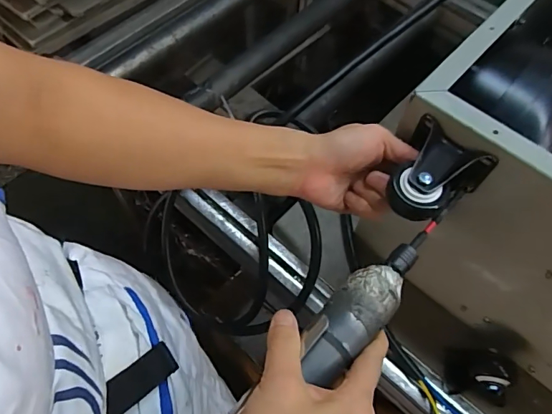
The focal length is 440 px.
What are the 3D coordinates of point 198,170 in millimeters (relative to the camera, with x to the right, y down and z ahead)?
(-61, -28, 348)

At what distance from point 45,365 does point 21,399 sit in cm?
2.5

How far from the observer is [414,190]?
34.4cm

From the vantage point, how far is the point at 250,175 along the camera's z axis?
36.3cm

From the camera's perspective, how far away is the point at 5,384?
0.560 ft

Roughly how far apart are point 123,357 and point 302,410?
13.9 centimetres

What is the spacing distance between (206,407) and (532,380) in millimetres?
378

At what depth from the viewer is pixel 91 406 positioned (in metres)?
0.254

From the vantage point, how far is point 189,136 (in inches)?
13.62

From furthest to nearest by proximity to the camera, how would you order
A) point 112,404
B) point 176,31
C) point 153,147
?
point 176,31
point 153,147
point 112,404

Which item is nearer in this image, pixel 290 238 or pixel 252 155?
pixel 252 155

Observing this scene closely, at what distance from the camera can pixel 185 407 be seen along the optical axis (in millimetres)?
351

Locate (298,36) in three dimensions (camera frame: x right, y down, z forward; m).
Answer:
(0.041, -0.313, 0.810)

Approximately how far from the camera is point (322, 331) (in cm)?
30.3

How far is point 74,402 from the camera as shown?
9.49 inches

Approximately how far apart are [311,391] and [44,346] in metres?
0.155

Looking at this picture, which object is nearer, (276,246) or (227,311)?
(276,246)

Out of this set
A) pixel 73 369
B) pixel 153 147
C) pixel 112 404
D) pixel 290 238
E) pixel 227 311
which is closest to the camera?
pixel 73 369

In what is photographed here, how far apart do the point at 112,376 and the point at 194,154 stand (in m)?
0.170

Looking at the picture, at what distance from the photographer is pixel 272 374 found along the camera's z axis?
0.271m

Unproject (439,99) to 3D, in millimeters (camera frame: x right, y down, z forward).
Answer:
(132, -87, 357)

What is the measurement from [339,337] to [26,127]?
0.254 meters
